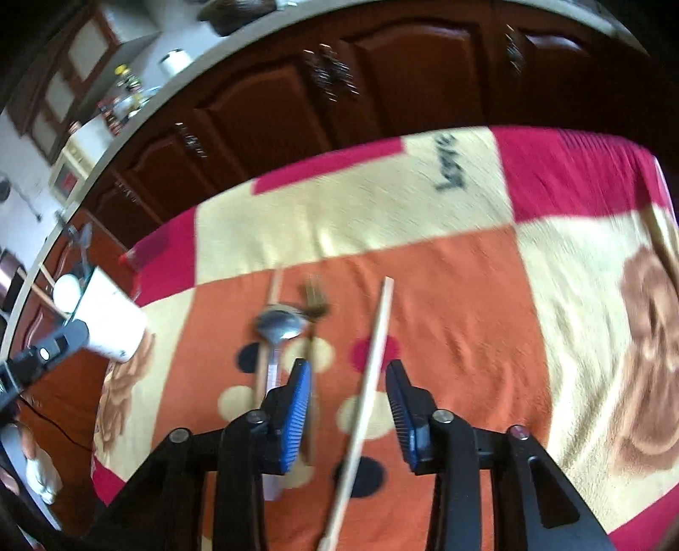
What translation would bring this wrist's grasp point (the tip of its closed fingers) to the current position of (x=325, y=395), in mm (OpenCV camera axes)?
(-12, 28, 40)

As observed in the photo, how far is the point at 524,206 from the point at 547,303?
0.08 meters

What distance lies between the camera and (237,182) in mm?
689

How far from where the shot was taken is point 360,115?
0.50 meters

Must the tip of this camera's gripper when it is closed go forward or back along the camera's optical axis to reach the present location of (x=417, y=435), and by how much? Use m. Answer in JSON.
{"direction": "back", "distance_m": 0.057}

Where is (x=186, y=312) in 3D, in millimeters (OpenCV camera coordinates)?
(-183, 13, 271)

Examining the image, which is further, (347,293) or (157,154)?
(157,154)

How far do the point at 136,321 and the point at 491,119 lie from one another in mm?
820

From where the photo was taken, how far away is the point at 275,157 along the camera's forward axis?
0.62 meters

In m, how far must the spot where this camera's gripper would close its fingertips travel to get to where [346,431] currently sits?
0.05

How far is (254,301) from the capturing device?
0.776ft

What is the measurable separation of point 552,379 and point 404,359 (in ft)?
0.34

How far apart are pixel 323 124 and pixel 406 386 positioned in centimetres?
63.5

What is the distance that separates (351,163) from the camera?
0.22 m

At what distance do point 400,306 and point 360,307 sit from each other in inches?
1.19

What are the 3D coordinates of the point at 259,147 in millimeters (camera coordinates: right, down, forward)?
(-221, -410, 586)

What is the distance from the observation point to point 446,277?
0.593 feet

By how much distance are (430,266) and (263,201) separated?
0.18 metres

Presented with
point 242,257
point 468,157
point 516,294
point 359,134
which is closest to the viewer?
point 516,294

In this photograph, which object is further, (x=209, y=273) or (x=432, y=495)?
(x=209, y=273)

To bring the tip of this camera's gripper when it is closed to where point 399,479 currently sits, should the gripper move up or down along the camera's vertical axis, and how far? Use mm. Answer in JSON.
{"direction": "down", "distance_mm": 68}

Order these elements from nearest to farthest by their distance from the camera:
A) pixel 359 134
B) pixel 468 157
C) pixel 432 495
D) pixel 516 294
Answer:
pixel 432 495 < pixel 516 294 < pixel 468 157 < pixel 359 134

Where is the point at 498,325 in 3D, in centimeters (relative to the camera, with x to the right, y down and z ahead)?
(10.3, 1.6, 15.1)

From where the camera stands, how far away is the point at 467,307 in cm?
16.5

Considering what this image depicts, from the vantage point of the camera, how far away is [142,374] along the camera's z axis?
25.1 cm

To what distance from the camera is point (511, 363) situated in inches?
5.33
